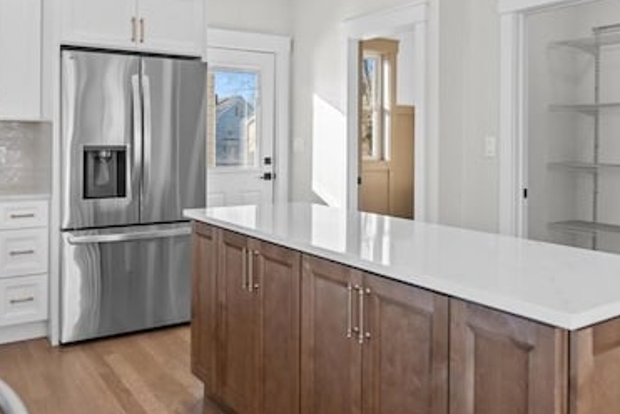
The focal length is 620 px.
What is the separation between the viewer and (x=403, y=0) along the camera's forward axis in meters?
4.12

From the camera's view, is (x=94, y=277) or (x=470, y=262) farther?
(x=94, y=277)

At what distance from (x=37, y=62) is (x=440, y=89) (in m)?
2.59

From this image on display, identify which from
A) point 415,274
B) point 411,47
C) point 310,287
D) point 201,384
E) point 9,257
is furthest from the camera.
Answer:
point 411,47

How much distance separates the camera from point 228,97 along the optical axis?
5.22 metres

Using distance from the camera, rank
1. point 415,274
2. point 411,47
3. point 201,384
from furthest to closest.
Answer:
1. point 411,47
2. point 201,384
3. point 415,274

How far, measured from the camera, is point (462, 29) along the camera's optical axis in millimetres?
3892

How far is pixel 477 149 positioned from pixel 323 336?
226cm

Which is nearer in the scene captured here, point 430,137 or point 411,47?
point 430,137

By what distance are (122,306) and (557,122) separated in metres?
3.19

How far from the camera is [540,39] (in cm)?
414

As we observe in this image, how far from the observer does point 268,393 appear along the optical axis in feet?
7.87

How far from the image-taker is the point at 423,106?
3.99m

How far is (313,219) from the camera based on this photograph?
264cm

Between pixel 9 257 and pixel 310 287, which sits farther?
pixel 9 257

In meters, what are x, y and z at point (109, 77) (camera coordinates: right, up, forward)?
(-1.25, 0.81, 3.88)

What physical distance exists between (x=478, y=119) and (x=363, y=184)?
2.07 meters

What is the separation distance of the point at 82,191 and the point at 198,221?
129 cm

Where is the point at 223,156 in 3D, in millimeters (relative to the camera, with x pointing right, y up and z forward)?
(-725, 435, 5240)

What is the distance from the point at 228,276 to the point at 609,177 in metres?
2.99

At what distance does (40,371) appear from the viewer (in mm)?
3516

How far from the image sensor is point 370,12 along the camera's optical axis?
4454 mm

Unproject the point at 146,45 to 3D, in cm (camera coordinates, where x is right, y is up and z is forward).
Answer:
(-108, 106, 407)
